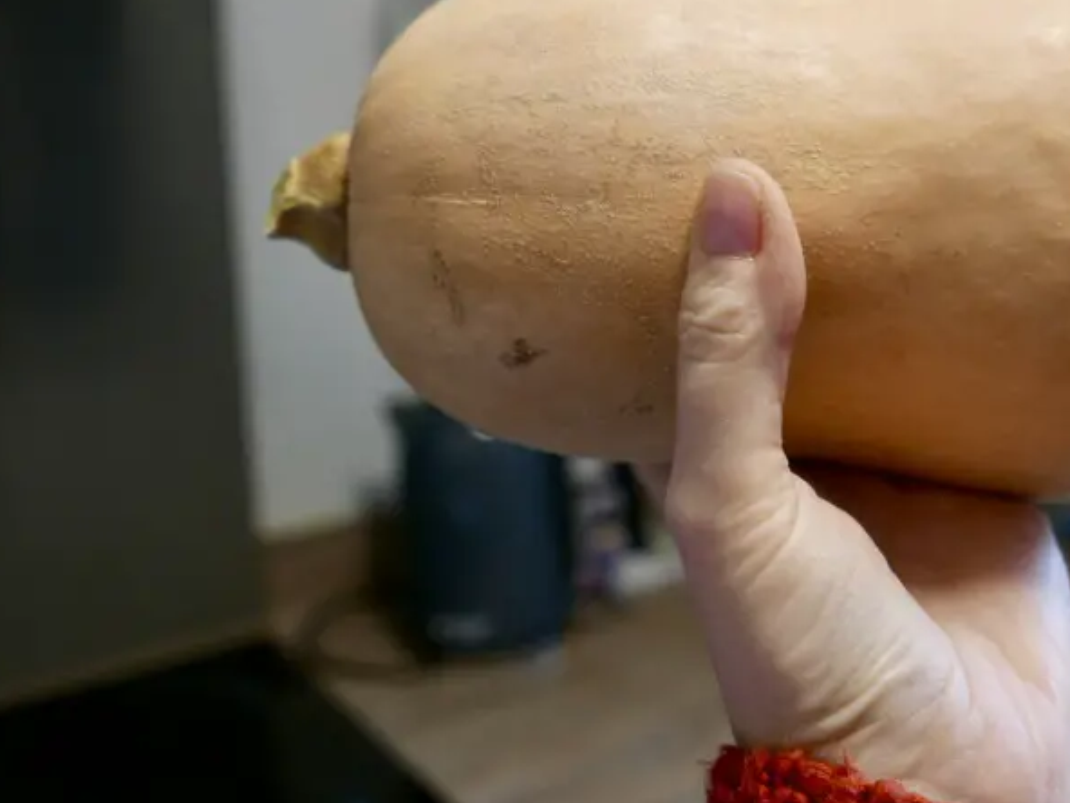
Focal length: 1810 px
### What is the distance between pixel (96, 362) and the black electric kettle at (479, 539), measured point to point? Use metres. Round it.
0.31 meters

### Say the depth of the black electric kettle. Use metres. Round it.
1.27 meters

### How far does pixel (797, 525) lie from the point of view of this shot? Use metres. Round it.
0.67 meters

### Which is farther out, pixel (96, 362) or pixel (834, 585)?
pixel (96, 362)

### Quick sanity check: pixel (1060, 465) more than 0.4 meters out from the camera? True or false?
true

